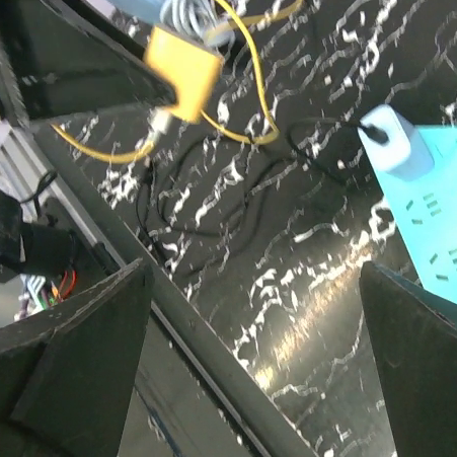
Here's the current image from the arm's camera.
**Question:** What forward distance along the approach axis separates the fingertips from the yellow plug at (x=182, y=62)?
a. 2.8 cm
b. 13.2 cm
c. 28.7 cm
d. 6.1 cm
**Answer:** b. 13.2 cm

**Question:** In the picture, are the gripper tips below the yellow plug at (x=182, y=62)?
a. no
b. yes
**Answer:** b. yes

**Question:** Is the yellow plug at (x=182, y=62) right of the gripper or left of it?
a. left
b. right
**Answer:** a. left

